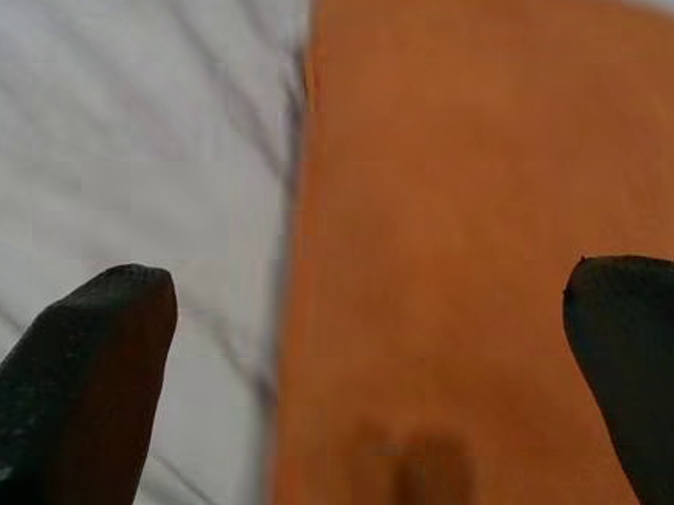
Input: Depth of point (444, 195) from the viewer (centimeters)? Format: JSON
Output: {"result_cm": 22}
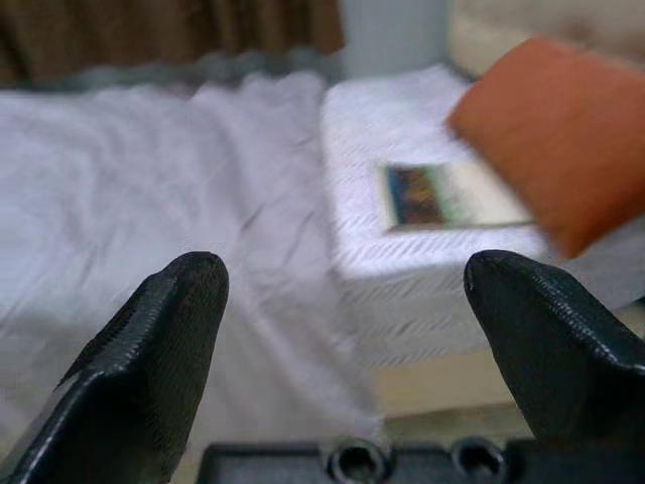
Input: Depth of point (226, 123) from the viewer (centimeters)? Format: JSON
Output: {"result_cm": 100}
